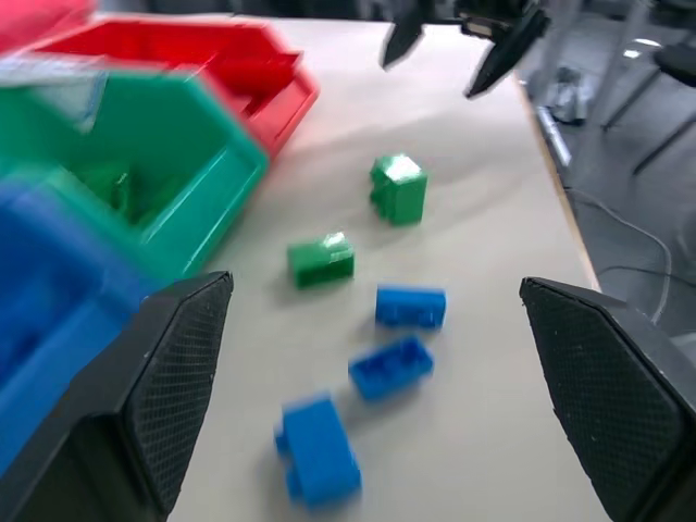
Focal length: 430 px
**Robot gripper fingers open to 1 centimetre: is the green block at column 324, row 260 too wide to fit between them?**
Yes

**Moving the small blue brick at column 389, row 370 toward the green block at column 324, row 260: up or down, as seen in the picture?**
up

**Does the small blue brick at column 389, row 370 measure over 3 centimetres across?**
No

